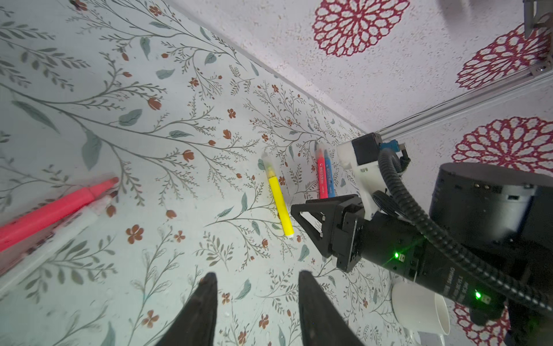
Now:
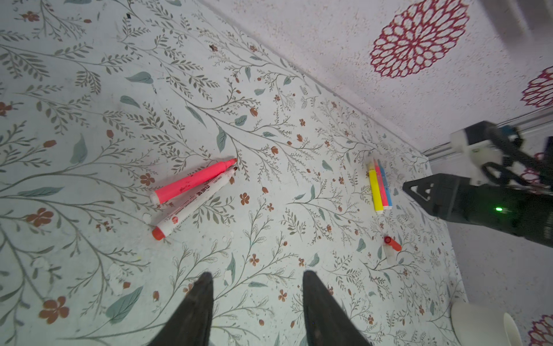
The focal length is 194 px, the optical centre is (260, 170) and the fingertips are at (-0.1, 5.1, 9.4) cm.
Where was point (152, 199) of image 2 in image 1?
out of view
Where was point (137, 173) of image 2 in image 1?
out of view
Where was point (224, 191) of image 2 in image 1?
[94, 231]
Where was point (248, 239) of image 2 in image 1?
[140, 293]
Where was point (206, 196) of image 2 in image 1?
[48, 250]
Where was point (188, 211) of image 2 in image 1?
[7, 283]
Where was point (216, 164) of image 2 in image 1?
[77, 193]
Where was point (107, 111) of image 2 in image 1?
out of view
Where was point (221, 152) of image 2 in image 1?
[90, 171]
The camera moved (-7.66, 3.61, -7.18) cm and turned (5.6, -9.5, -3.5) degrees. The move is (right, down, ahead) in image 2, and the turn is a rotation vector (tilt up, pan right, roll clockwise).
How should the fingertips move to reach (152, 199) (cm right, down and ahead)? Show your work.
Same point in image 1: out of view, so can't triangulate
Estimated depth ≈ 21.8 cm
Right of the camera ≈ -12.1 cm
Down from the camera ≈ 3.0 cm
From the fingertips = (right, down, depth) - fingertips = (-12.1, 3.0, 21.8) - (-0.1, 5.1, 9.4) = (-12.0, -2.1, 12.4) cm
Would closing now pinch that exact spot? no
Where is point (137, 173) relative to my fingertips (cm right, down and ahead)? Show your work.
Same point in image 1: out of view, so can't triangulate
Estimated depth ≈ 22.7 cm
Right of the camera ≈ -14.3 cm
Down from the camera ≈ 0.2 cm
From the fingertips = (right, down, depth) - fingertips = (-14.3, 0.2, 22.7) - (-0.1, 5.1, 9.4) = (-14.2, -4.9, 13.3) cm
Would closing now pinch that exact spot? no
